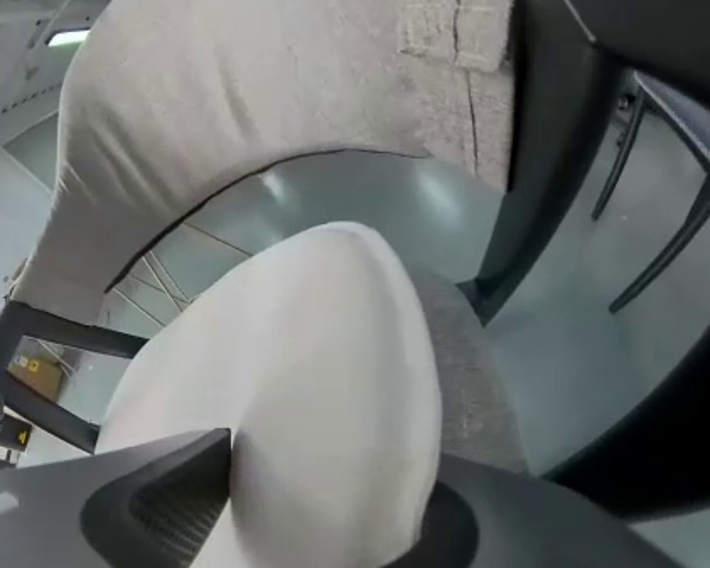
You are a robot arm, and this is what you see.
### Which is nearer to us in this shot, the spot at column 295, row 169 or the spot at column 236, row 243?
the spot at column 236, row 243

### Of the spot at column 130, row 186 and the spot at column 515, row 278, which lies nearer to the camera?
the spot at column 515, row 278

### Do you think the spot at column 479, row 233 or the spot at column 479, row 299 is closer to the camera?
the spot at column 479, row 299

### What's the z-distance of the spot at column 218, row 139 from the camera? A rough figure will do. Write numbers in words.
twenty-two centimetres

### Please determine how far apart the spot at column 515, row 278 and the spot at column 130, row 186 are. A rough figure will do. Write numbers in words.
thirty-nine centimetres

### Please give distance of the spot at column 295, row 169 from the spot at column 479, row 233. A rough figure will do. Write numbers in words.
one hundred eleven centimetres

